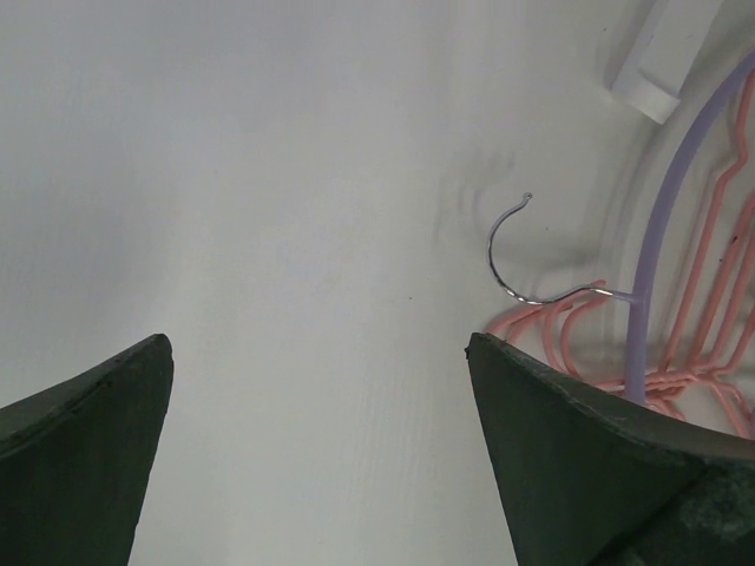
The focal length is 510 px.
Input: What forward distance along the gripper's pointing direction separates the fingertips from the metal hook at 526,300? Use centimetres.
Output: Approximately 9.2 centimeters.
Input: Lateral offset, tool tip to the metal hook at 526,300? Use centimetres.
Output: Right 11.4 centimeters.
